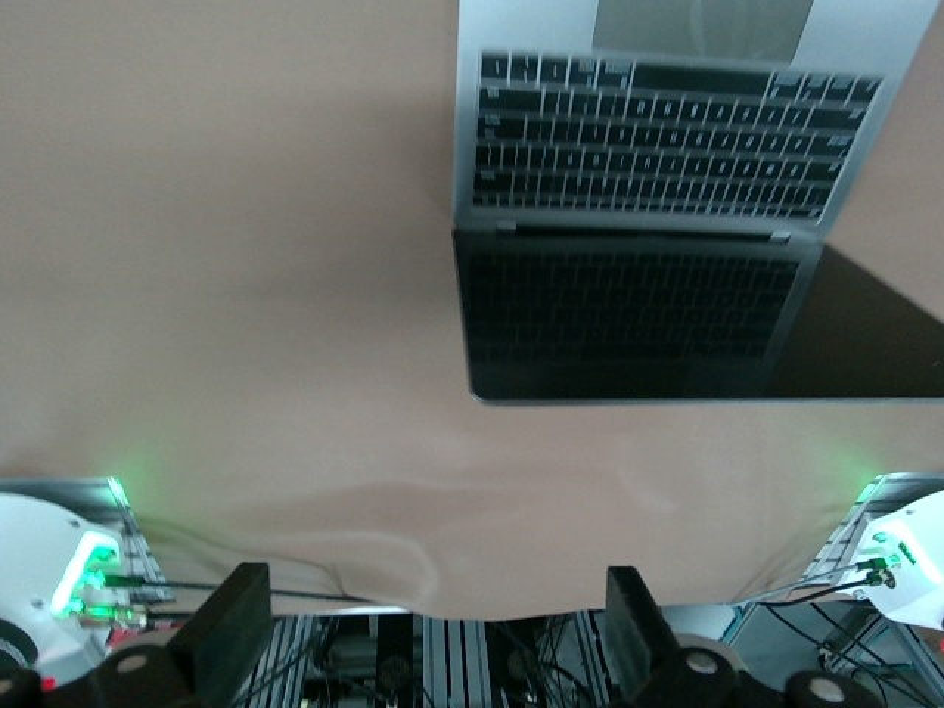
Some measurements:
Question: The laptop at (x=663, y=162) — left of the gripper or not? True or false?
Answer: false

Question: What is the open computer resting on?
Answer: A pale, beige-pink surface.

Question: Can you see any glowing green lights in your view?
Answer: Yes, green lights are visible.

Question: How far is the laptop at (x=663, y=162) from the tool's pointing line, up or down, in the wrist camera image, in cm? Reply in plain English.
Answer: In the end effector frame, the vertical misalignment between the approach axis and the laptop at (x=663, y=162) is 18.2 cm up.

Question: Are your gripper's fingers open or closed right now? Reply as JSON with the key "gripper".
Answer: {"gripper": "open"}

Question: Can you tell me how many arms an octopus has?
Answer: An octopus has eight arms.

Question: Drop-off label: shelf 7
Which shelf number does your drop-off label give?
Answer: Shelf 7

